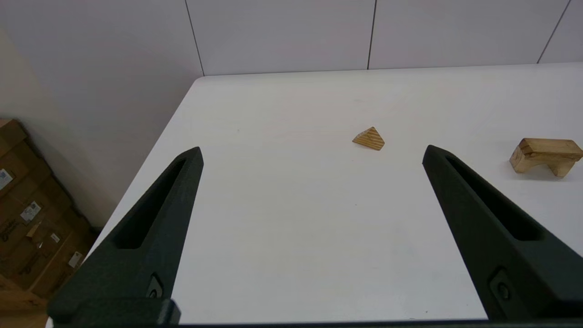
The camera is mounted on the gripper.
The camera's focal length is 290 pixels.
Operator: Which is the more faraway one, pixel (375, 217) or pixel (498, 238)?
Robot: Of the two, pixel (375, 217) and pixel (498, 238), the farther is pixel (375, 217).
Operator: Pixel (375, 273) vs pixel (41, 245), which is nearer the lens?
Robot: Looking at pixel (375, 273) and pixel (41, 245), what sits nearer the lens is pixel (375, 273).
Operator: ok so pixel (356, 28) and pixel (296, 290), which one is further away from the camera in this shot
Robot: Of the pair pixel (356, 28) and pixel (296, 290), the one farther out is pixel (356, 28).
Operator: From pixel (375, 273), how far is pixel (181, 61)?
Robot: As the crow flies, pixel (375, 273) to pixel (181, 61) is 64.8 cm.
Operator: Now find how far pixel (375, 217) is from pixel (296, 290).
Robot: Measured point to point, pixel (296, 290) and pixel (375, 217) are 13.6 cm apart.
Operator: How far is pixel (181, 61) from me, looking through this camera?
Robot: In this image, the depth of pixel (181, 61) is roughly 70.5 cm.
